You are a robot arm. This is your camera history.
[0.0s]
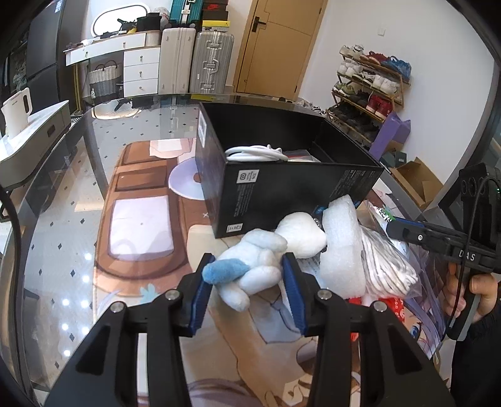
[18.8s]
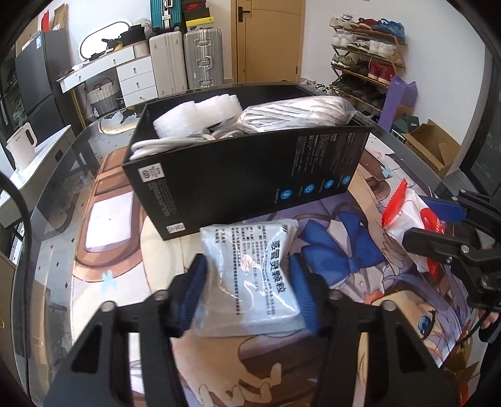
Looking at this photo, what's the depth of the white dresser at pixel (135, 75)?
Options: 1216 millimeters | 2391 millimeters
1216 millimeters
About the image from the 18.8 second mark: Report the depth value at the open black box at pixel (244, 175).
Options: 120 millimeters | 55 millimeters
120 millimeters
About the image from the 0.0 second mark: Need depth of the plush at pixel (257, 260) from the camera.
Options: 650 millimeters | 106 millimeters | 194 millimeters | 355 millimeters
106 millimeters
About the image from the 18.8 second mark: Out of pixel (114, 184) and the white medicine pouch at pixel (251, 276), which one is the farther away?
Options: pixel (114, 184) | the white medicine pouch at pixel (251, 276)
pixel (114, 184)
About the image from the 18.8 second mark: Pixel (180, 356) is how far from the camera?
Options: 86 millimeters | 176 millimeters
86 millimeters
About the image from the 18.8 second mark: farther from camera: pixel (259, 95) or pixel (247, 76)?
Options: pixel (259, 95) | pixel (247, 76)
pixel (247, 76)
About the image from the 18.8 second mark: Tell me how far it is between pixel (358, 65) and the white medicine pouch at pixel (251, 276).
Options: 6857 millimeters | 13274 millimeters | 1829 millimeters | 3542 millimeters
1829 millimeters
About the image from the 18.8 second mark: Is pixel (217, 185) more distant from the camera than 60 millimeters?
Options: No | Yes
Yes
